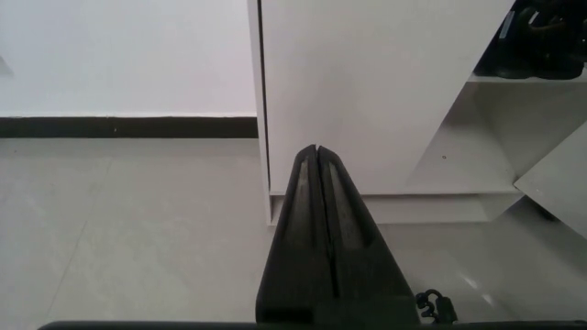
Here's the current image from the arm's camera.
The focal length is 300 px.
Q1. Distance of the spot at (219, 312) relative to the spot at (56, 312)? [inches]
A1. 12.8 inches

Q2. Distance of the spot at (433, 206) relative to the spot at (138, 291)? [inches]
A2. 27.6 inches

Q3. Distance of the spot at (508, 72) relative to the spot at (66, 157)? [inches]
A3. 39.3 inches

